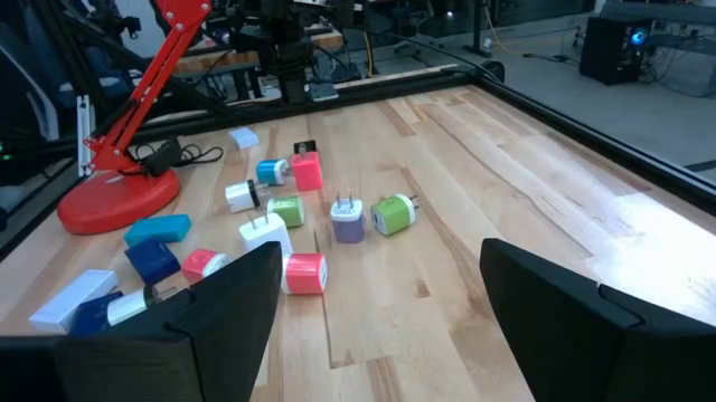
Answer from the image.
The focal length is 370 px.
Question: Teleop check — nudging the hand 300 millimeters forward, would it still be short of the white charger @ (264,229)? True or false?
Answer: False

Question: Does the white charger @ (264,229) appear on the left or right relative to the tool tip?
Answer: Left

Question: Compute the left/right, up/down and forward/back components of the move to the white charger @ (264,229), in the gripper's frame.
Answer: 96 millimeters to the left / 89 millimeters down / 209 millimeters forward

